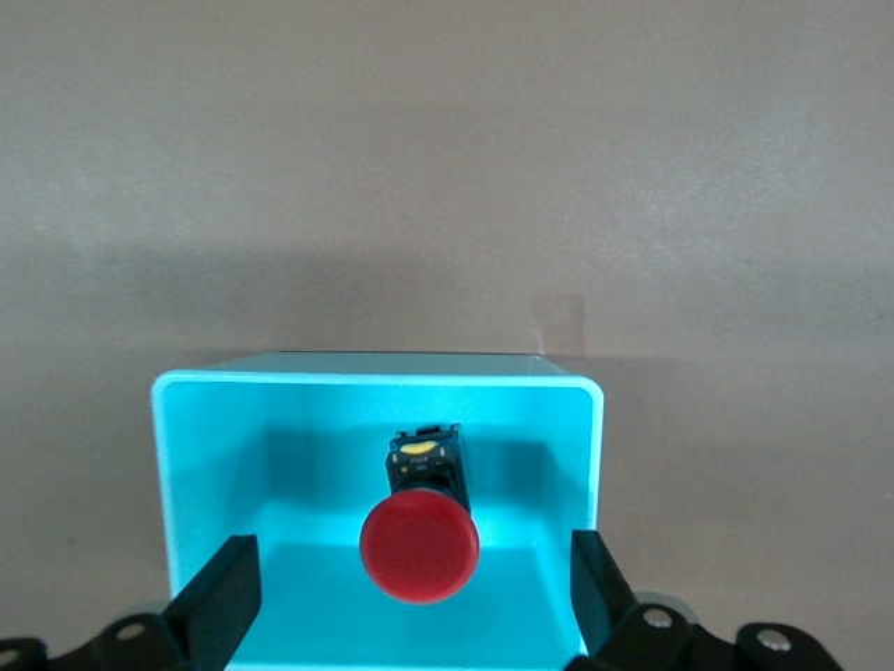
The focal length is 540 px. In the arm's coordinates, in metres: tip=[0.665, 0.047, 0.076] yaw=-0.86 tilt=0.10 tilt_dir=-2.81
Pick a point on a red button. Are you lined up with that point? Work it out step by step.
Red button: pixel (418, 543)
Going straight down, the gripper lands at: (418, 540)
Offset right in the picture ≈ 0.000 m
Offset up in the picture ≈ -0.001 m
Picture right, in the arm's axes = (cos(yaw), sin(yaw)) = (cos(-0.86), sin(-0.86)) = (0.652, -0.758)
Picture up, in the arm's axes = (-sin(yaw), cos(yaw)) = (0.758, 0.652)
Move = offset right · picture right + offset up · picture up = 0.000 · (0.652, -0.758) + (-0.001) · (0.758, 0.652) = (-0.001, -0.001) m
Target = tip + move = (0.665, 0.047) + (-0.001, -0.001) = (0.664, 0.046) m
Distance to move = √((-0.001)² + (-0.001)²) = 0.001 m
Lined up (within 0.02 m)? 0.001 < 0.02, so yes
